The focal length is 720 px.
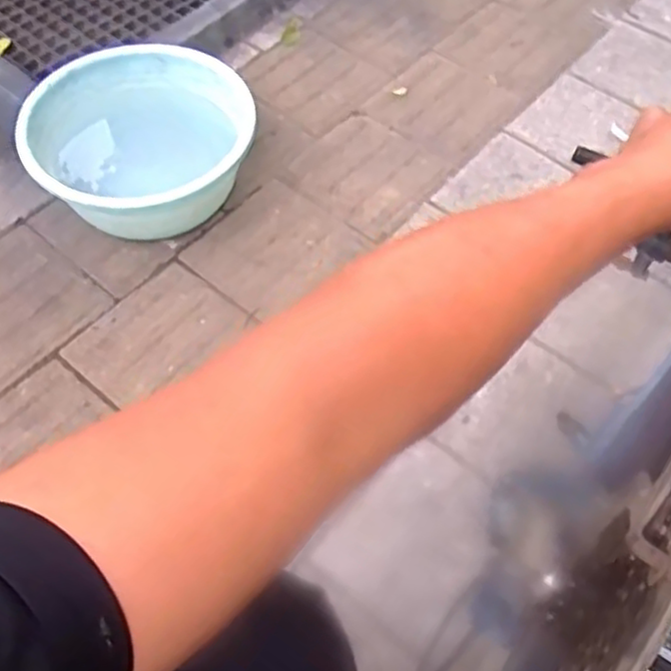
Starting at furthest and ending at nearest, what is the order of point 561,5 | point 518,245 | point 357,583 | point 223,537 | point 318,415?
1. point 561,5
2. point 357,583
3. point 518,245
4. point 318,415
5. point 223,537

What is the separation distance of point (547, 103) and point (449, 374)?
1274 mm

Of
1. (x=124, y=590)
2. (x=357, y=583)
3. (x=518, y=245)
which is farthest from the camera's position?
(x=357, y=583)

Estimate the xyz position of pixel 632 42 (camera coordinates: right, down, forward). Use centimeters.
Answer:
(64.2, -63.3, 154.7)

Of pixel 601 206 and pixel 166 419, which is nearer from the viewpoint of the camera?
pixel 166 419

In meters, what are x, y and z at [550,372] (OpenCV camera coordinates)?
(0.331, 0.058, 1.109)

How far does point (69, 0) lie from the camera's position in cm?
159.7

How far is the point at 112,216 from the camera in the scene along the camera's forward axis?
113.8cm

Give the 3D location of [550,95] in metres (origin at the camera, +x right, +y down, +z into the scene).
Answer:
(0.437, -0.487, 1.454)

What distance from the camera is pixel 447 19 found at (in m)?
1.538

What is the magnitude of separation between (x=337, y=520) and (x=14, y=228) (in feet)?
2.411

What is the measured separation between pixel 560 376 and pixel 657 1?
1016 millimetres

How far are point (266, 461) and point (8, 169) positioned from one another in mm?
1144

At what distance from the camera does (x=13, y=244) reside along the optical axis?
1186 millimetres

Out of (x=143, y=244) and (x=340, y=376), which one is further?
(x=143, y=244)

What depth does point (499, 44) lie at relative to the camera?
1.527 metres

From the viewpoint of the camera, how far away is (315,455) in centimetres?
28.1

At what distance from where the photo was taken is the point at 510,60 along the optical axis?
4.914 feet

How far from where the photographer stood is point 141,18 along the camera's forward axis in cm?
161.4

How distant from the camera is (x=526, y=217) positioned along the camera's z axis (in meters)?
0.346

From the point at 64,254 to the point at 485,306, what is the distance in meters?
0.996

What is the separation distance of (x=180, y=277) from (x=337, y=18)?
2.338 feet

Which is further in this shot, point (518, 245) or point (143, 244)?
point (143, 244)
